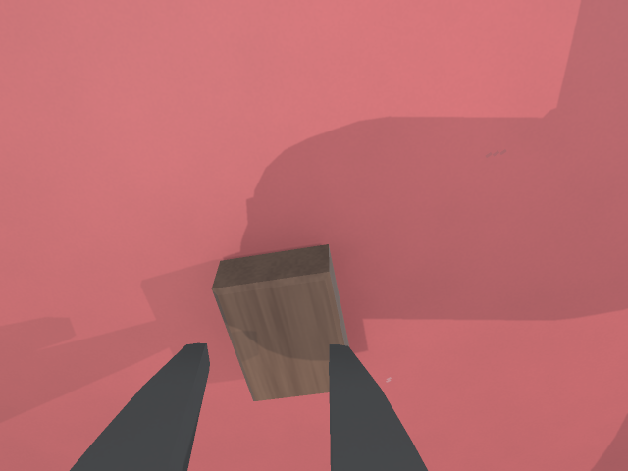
- measured fingertip distance to the block: 1.3 cm
- the surface at x=110, y=164 horizontal offset from tool tip: Left: 4.0 cm
- distance camera to the surface at x=110, y=164: 12.3 cm
